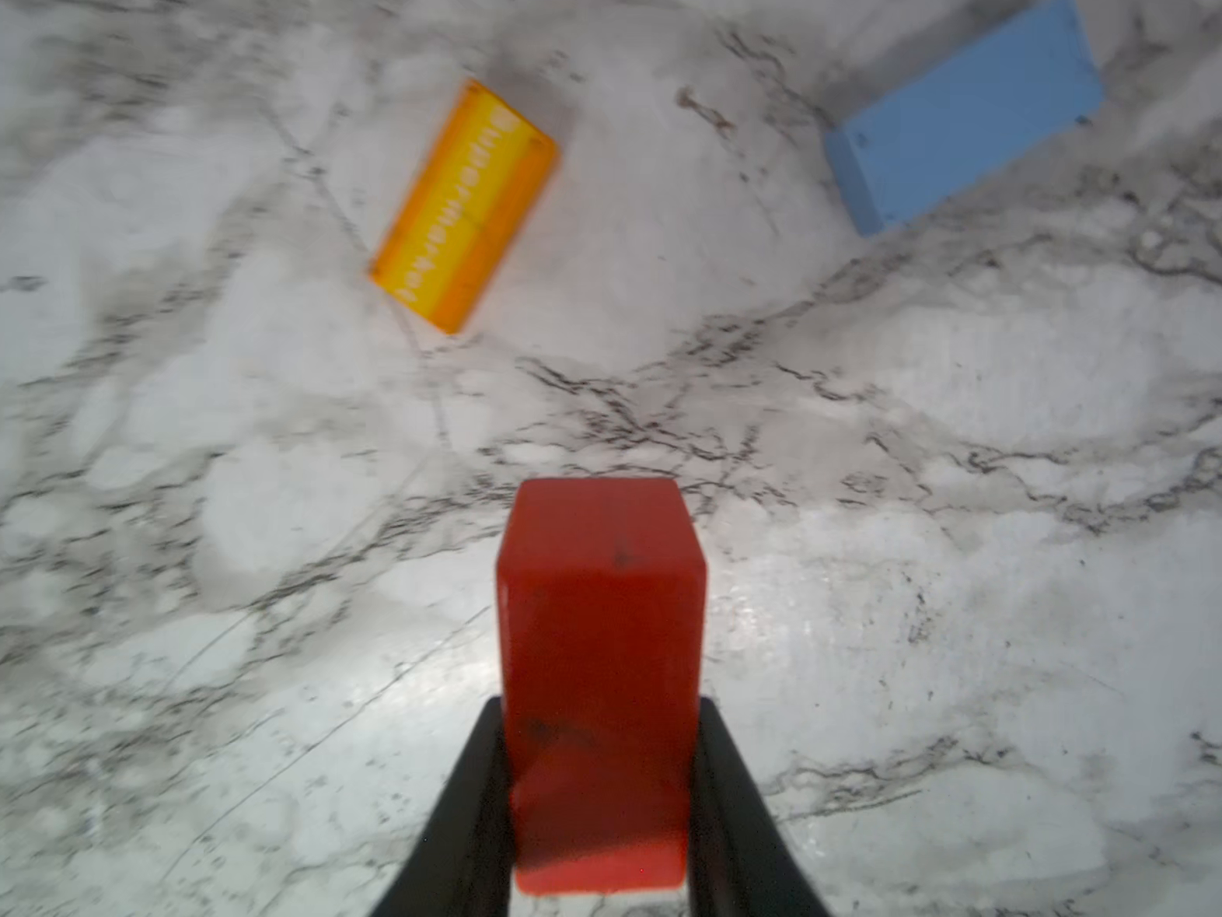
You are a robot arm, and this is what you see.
### Quick one: is the light blue block near (1017, 85) under 0.015 metres wide?
no

### The light blue block near (1017, 85) from the red block near (598, 561), distance?
0.16 metres

